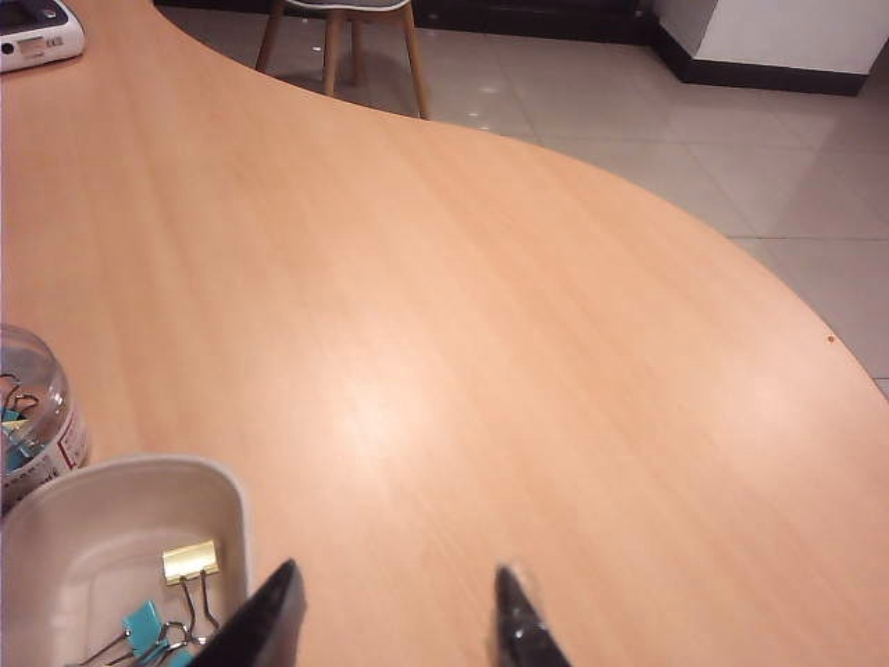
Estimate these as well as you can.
[INFO] distance from fingertips to the jar at (45, 430): 30.8 cm
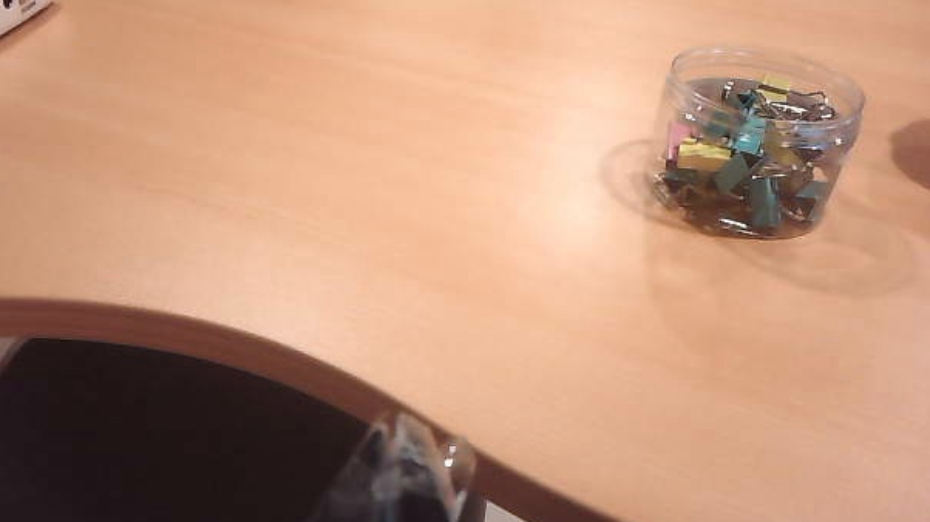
[INFO] distance from fingertips to the jar at (757, 130): 30.2 cm
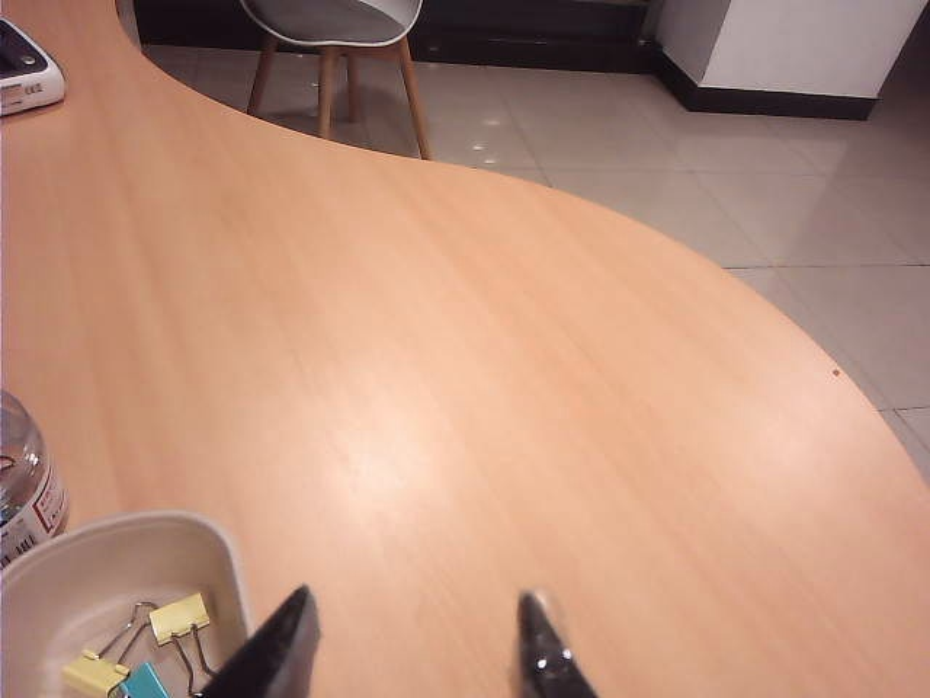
[INFO] distance from fingertips to the yellow clip at (172, 618): 29.5 cm
